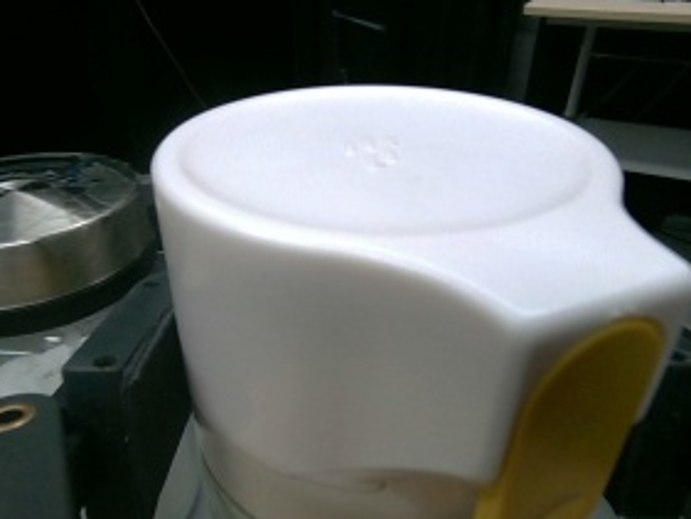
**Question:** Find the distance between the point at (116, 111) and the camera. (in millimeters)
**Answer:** 1405 millimeters

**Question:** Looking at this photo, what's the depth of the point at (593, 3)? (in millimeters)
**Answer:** 1320 millimeters

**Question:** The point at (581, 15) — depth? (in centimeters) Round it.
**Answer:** 128 centimeters

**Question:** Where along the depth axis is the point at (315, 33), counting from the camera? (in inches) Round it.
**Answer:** 63 inches

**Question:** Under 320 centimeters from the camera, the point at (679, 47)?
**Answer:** yep

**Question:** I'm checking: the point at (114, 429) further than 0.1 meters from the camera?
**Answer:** nope

